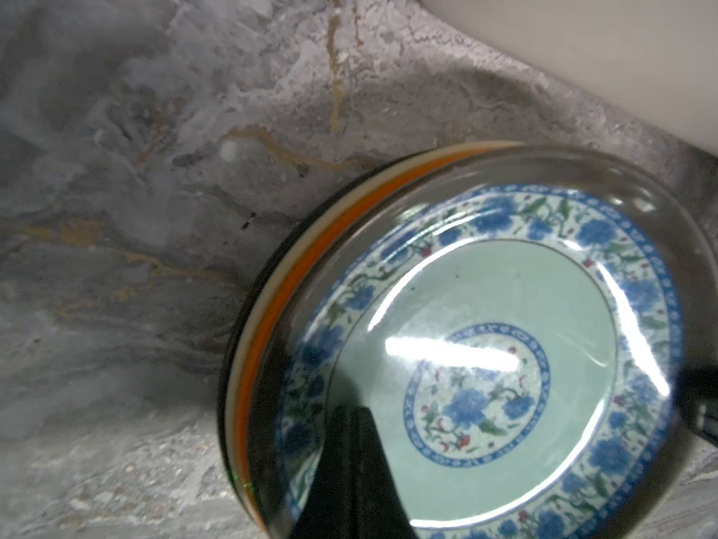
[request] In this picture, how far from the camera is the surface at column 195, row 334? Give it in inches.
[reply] Maybe 4 in.
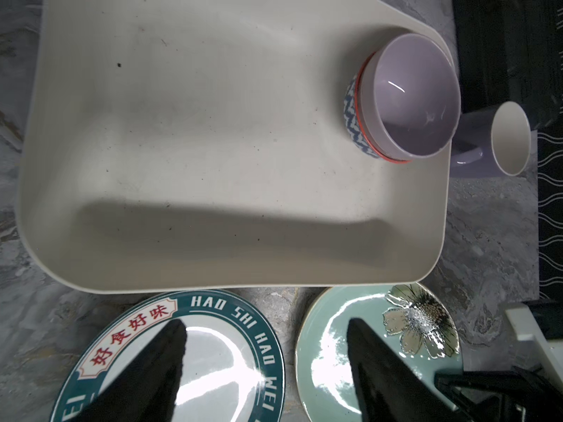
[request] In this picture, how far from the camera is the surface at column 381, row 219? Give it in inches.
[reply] Maybe 13 in.
